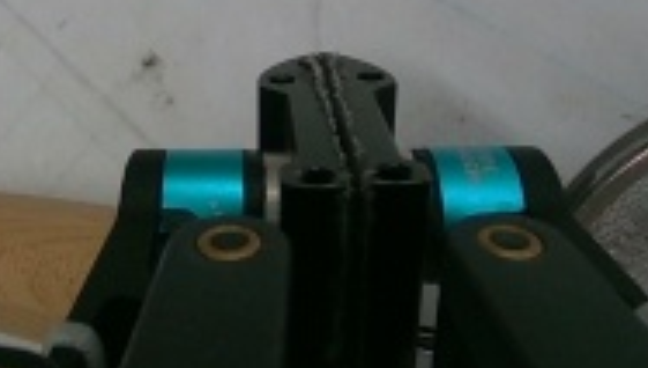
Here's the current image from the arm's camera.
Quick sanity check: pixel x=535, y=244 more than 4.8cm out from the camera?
yes
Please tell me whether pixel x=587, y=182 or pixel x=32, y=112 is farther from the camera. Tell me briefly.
Checking pixel x=587, y=182 against pixel x=32, y=112, the farther from the camera turns out to be pixel x=32, y=112.
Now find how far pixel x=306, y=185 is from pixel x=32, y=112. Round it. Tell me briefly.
The distance of pixel x=32, y=112 from pixel x=306, y=185 is about 10cm.
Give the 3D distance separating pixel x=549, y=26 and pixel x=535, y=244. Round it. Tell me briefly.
Between pixel x=549, y=26 and pixel x=535, y=244, the distance is 6cm.
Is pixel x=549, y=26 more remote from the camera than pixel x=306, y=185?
yes
